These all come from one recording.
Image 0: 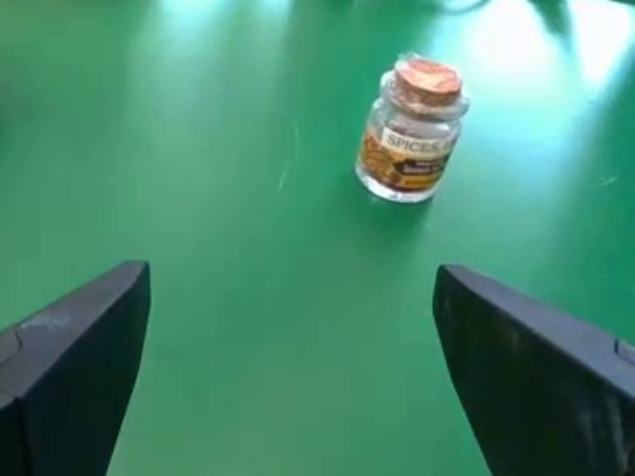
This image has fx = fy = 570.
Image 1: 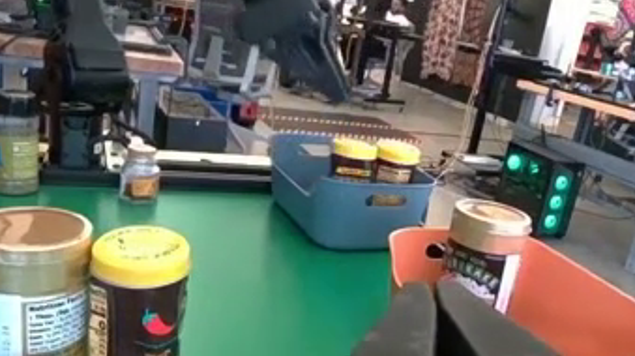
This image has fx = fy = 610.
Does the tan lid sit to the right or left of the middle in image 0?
Right.
